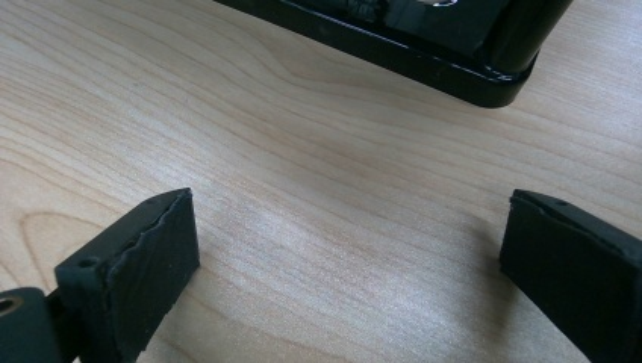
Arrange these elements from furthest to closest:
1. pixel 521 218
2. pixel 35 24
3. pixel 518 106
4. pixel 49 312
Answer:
1. pixel 35 24
2. pixel 518 106
3. pixel 521 218
4. pixel 49 312

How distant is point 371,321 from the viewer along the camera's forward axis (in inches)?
3.65

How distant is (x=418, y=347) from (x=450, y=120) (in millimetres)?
79

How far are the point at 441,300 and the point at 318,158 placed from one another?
0.195 ft

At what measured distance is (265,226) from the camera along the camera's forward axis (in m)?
0.105

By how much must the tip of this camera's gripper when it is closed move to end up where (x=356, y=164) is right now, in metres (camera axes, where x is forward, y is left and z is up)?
(0.002, -0.004, 0.012)

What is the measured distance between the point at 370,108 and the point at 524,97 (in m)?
0.061

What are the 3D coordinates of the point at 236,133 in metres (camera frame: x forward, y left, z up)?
(0.121, 0.031, 0.017)

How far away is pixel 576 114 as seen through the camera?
12.4 cm

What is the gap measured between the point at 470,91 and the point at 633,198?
0.063m

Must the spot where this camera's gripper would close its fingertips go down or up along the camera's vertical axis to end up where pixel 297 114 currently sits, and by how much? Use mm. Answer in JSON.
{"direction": "up", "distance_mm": 32}

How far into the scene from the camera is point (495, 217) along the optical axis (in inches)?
4.18

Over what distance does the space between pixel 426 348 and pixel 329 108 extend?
0.281 feet

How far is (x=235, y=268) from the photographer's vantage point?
0.326ft

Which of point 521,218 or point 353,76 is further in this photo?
point 353,76

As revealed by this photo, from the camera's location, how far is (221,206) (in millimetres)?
108

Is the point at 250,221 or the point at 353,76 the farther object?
the point at 353,76

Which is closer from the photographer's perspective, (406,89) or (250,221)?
(250,221)

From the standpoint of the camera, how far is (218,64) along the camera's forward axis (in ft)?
0.444

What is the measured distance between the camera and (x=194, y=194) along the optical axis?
110 mm

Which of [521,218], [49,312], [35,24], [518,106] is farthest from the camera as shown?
[35,24]

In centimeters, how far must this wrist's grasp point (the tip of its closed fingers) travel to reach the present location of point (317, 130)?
2.8

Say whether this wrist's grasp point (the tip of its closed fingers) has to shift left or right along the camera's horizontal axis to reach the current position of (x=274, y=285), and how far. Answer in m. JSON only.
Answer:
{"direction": "left", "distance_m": 0.022}

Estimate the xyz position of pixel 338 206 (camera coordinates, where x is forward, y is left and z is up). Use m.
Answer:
(0.108, -0.006, -0.008)

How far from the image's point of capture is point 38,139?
0.119 meters

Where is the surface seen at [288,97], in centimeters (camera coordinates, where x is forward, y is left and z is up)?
(12.8, 1.2, 3.2)
